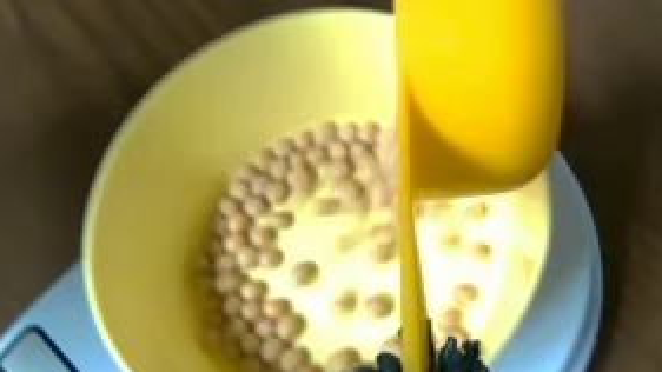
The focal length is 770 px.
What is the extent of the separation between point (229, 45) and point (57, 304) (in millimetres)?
110

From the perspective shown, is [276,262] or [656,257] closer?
[276,262]

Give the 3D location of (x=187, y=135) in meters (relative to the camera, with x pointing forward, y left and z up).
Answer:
(0.226, 0.041, 0.015)

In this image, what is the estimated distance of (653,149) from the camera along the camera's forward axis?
27.2cm

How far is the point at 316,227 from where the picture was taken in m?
0.235

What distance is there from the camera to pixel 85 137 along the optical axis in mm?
319

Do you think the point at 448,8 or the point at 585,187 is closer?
the point at 448,8

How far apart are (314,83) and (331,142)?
0.020m

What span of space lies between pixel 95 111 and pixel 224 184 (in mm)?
110

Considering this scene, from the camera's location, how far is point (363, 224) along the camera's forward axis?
23.1 centimetres

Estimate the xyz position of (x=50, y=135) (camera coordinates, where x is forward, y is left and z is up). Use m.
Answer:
(0.322, 0.113, 0.021)

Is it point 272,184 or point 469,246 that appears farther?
point 272,184

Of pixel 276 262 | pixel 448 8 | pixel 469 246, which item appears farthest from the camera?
pixel 276 262

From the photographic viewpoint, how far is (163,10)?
0.341 metres

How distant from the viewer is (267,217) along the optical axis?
0.782 ft

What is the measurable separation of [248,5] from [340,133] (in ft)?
0.394

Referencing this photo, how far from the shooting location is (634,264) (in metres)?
0.255

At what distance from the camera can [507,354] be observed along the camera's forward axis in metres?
0.212

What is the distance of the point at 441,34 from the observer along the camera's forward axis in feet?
0.373

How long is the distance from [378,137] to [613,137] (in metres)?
0.100

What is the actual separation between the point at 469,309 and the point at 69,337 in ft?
0.441

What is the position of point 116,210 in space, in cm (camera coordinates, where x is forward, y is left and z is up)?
(21.1, 5.7, -0.6)

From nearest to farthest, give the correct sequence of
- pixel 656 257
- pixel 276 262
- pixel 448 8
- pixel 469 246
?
pixel 448 8 → pixel 469 246 → pixel 276 262 → pixel 656 257
